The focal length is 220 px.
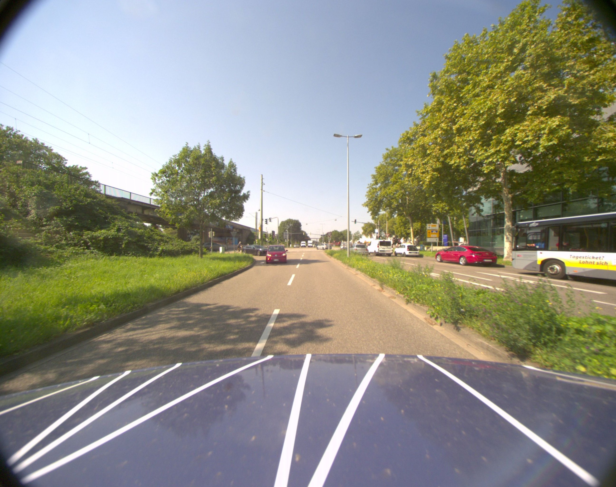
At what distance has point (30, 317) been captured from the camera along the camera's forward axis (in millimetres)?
4197

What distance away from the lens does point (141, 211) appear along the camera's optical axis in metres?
28.6

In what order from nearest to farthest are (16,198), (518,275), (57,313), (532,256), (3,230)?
(57,313)
(3,230)
(532,256)
(518,275)
(16,198)

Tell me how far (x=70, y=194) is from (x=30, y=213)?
211 cm

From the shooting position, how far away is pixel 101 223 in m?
13.7

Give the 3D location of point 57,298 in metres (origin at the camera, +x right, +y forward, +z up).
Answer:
(-6.23, 5.35, -1.31)

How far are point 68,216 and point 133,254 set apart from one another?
438cm

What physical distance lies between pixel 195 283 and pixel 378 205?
29.7 m

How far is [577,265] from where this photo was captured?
854cm

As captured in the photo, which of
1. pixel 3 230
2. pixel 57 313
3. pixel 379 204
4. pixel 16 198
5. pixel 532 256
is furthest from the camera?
pixel 379 204

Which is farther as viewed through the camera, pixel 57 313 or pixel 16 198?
pixel 16 198

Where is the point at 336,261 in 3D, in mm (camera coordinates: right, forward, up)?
(2285, 18289, -1352)

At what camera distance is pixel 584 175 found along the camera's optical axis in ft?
39.9

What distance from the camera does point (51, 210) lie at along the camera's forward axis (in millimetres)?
11800

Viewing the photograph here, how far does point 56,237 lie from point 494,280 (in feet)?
72.8

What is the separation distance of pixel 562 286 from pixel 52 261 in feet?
66.6

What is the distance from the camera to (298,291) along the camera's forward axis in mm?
7578

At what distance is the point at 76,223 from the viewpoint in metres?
12.5

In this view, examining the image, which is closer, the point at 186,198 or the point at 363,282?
the point at 363,282

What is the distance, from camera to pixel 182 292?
6.67 meters

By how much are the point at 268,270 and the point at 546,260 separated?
44.6 ft

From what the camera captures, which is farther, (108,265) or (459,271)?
(459,271)

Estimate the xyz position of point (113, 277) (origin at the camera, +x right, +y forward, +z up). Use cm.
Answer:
(-738, 816, -120)
